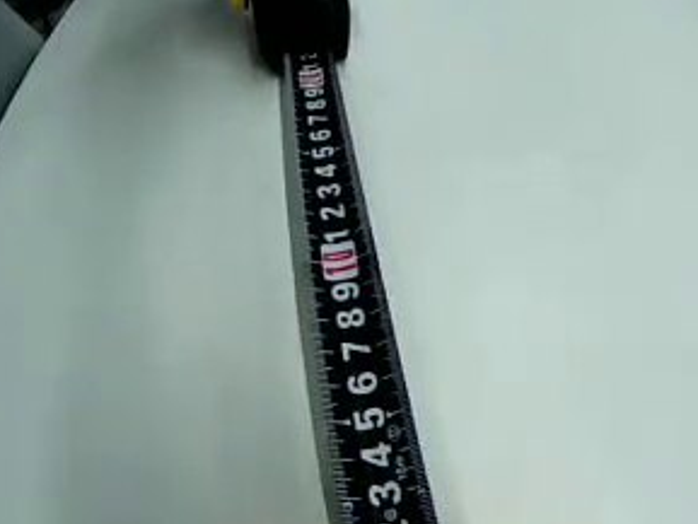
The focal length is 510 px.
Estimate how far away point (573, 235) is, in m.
0.172
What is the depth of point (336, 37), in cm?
20.7
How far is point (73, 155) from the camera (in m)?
0.211
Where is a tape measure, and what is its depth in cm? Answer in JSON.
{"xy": [363, 418], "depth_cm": 13.8}
